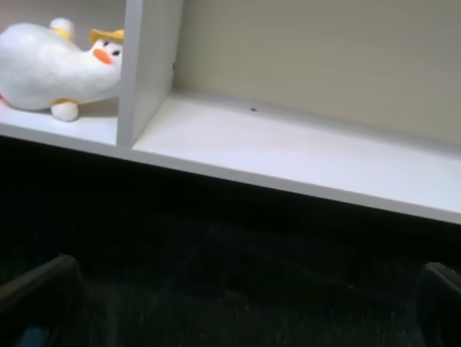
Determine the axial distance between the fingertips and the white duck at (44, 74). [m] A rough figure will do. 0.21 m
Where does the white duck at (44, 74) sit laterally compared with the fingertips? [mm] 172 mm left
